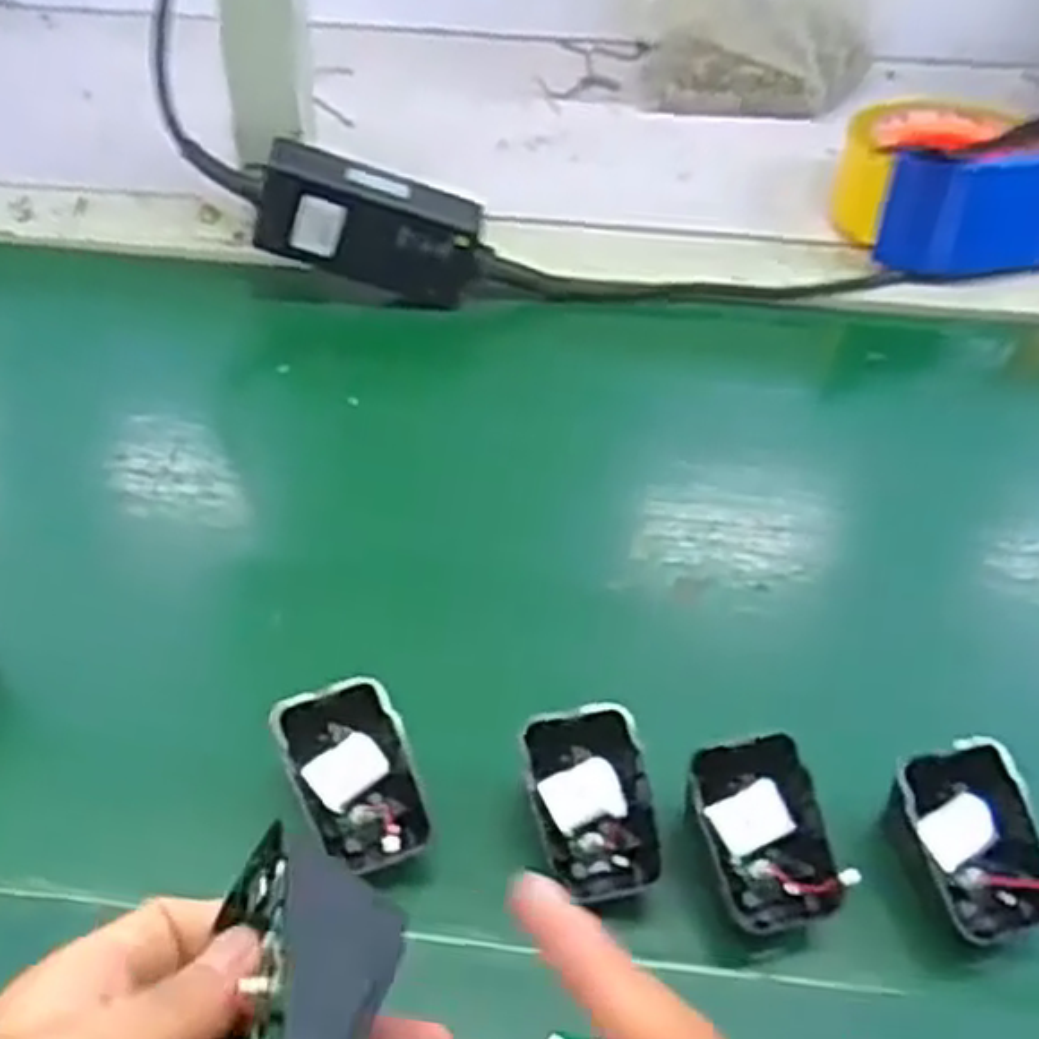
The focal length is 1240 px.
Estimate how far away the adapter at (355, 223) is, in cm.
66.2
